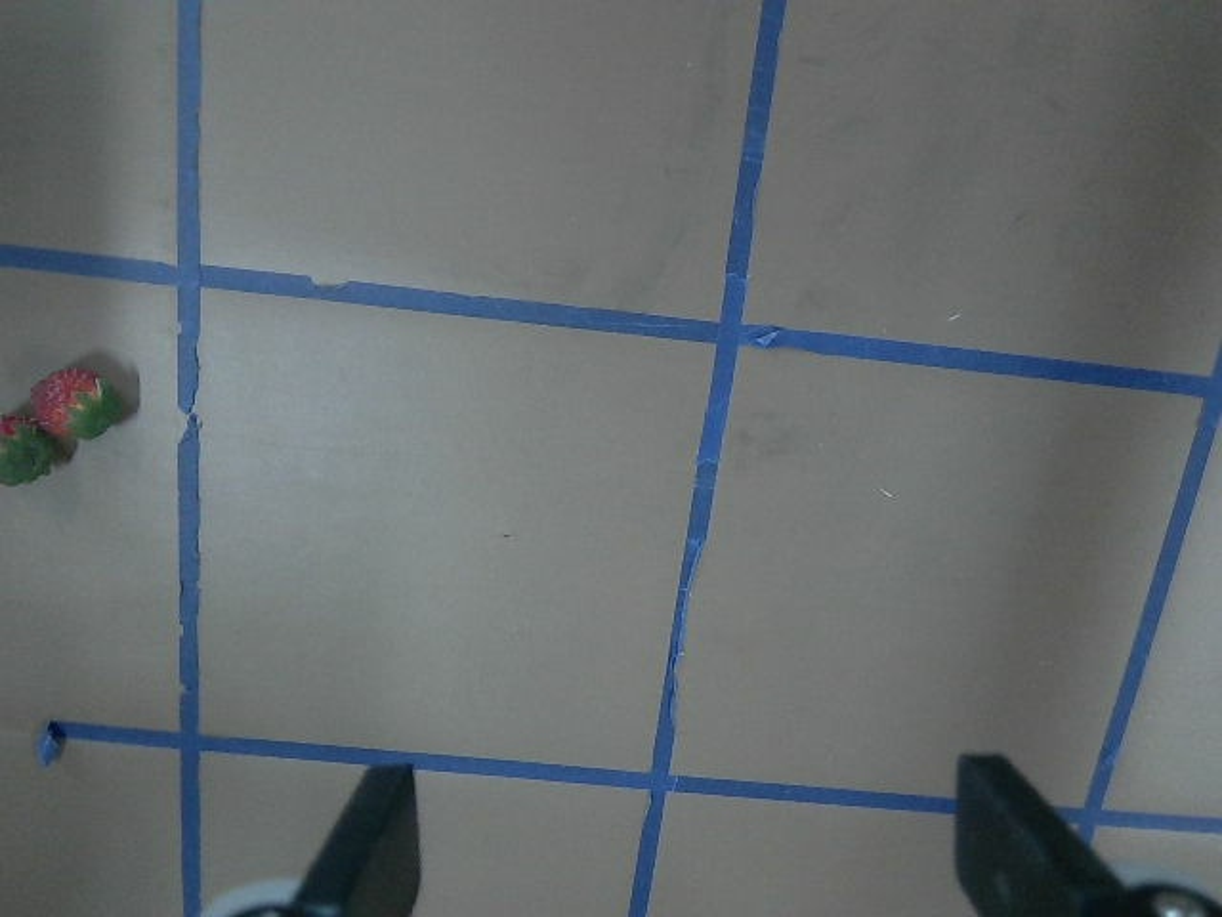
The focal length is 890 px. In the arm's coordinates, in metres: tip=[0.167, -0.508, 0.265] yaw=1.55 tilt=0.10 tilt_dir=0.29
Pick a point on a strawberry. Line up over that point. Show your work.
Strawberry: at (79, 402)
Where the gripper would land: (627, 473)
Offset right in the image ≈ -0.236 m
Offset up in the image ≈ 0.044 m
Image right, in the arm's axes = (cos(yaw), sin(yaw)) = (cos(1.55), sin(1.55)) = (0.021, 1.000)
Image up, in the arm's axes = (-sin(yaw), cos(yaw)) = (-1.000, 0.021)
Move = offset right × image right + offset up × image up = -0.236 × (0.021, 1.000) + 0.044 × (-1.000, 0.021) = (-0.049, -0.235) m
Target = tip + move = (0.167, -0.508) + (-0.049, -0.235) = (0.118, -0.743) m
Length of the move = √((-0.049)² + (-0.235)²) = 0.240 m
Lined up already (within 0.02 m)? 0.240 ≥ 0.02, so no
